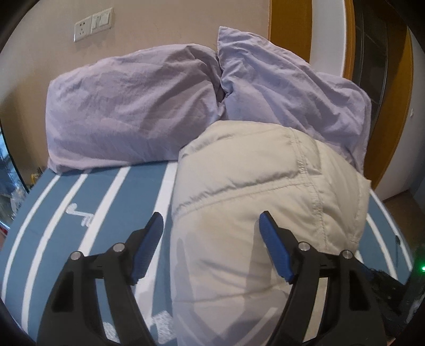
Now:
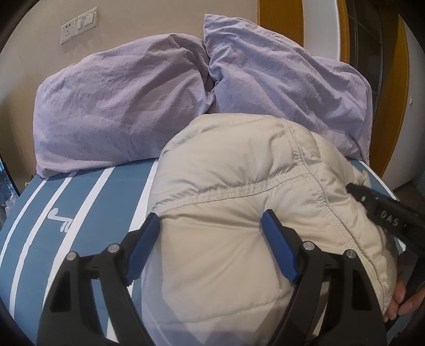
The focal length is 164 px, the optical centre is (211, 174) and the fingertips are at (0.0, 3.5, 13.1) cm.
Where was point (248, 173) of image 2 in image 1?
[256, 178]
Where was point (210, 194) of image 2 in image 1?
[221, 195]
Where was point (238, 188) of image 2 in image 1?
[246, 190]
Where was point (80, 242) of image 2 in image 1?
[103, 236]
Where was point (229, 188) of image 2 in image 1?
[238, 190]
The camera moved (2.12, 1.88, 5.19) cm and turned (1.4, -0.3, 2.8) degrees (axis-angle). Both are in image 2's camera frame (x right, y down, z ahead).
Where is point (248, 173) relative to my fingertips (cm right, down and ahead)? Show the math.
Same point in image 1: (256, 178)
Lens distortion: small
Without the rotation = (256, 178) rotated by (-1.4, 0.3, -2.8) degrees = (257, 180)
Shift in x = 257 - 248 = 9 px, too small to triangulate
Depth by eye ≈ 13.1 cm
Right of the camera = (x - centre x) × depth / focal length = (248 - 211) × 13.1 / 164 = 3.0 cm
Down from the camera = (y - centre y) × depth / focal length = (173 - 174) × 13.1 / 164 = -0.1 cm
Offset = (right, down, depth) - fingertips = (3.0, -0.1, 13.1) - (0.0, 3.5, 13.1) = (3.0, -3.6, 0.0) cm
Would the fingertips close on that exact spot? no
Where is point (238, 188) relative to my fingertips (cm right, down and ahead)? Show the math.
Same point in image 1: (246, 190)
Lens distortion: too large to triangulate
Depth by eye ≈ 12.9 cm
Right of the camera = (x - centre x) × depth / focal length = (238 - 211) × 12.9 / 164 = 2.1 cm
Down from the camera = (y - centre y) × depth / focal length = (188 - 174) × 12.9 / 164 = 1.1 cm
Offset = (right, down, depth) - fingertips = (2.1, 1.1, 12.9) - (0.0, 3.5, 13.1) = (2.1, -2.4, -0.2) cm
Would the fingertips close on that exact spot? no
